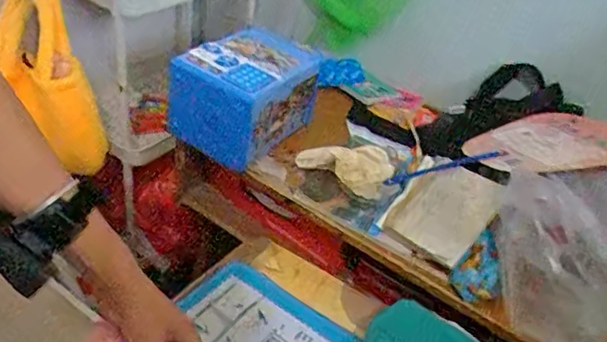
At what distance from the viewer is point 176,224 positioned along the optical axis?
0.930 m

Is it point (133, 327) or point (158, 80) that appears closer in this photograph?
point (133, 327)

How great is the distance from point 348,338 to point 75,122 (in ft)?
1.778

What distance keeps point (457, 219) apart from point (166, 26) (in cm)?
88.3

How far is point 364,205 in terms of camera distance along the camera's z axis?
67.2 centimetres

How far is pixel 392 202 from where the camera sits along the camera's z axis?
654mm

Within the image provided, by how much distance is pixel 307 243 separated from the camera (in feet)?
2.626

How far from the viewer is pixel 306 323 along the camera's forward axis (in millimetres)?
618

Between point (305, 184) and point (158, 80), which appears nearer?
point (305, 184)

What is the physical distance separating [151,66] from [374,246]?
0.856 m

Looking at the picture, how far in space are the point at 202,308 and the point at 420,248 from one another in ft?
0.883

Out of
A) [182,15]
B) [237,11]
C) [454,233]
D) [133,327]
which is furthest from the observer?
[182,15]

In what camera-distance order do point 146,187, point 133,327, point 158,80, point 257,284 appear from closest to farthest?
point 133,327, point 257,284, point 146,187, point 158,80

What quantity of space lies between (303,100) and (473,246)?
0.359 metres

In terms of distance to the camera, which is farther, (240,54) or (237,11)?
(237,11)

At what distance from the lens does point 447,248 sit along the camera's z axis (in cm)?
59.1

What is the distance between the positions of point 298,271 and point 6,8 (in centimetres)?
60.4

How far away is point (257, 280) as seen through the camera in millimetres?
669

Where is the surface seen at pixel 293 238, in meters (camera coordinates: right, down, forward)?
(-0.016, 0.106, 0.814)

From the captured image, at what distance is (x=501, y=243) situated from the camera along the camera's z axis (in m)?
0.582

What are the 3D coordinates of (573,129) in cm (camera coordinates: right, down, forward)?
(36.5, -5.6, 70.2)

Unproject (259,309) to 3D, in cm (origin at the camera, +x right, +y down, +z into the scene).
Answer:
(-5.3, 16.7, 62.6)

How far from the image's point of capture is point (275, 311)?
627mm
